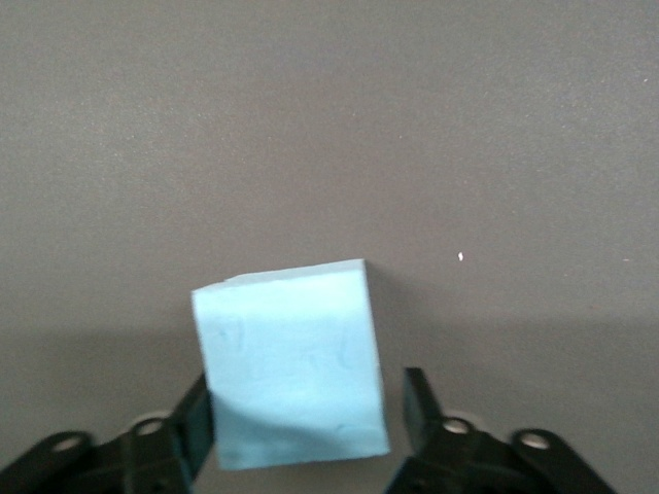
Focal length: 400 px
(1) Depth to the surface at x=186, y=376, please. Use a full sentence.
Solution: Measured from the camera, the surface at x=186, y=376 is 196 millimeters away.
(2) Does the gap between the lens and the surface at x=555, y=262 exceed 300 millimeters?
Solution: No
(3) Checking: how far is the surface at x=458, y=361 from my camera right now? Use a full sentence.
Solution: Looking through the camera, the surface at x=458, y=361 is about 189 millimeters away.
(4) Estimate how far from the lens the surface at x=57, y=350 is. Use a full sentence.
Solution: The camera depth at the surface at x=57, y=350 is 199 millimeters.
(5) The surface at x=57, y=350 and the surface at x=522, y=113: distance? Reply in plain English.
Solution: Straight-line distance, the surface at x=57, y=350 to the surface at x=522, y=113: 254 millimeters.
